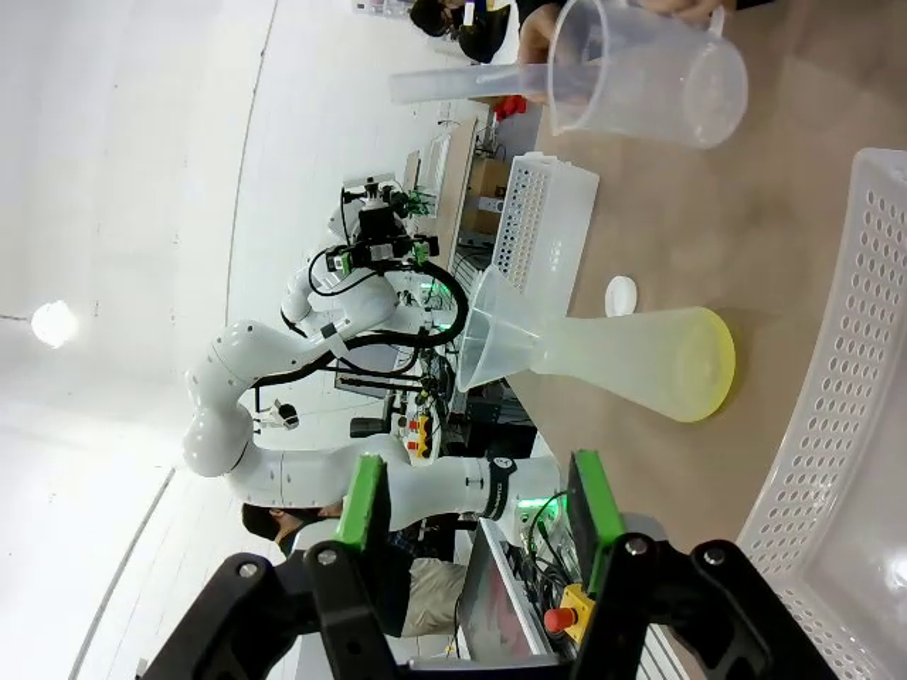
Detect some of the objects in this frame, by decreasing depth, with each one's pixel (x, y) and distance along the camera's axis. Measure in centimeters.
1. red emergency stop button: [556, 621], 70.6 cm
2. white plastic basket: [546, 211], 68.1 cm
3. white round cap: [621, 293], 58.5 cm
4. clear plastic funnel: [679, 364], 38.9 cm
5. white plastic basket: [826, 527], 26.5 cm

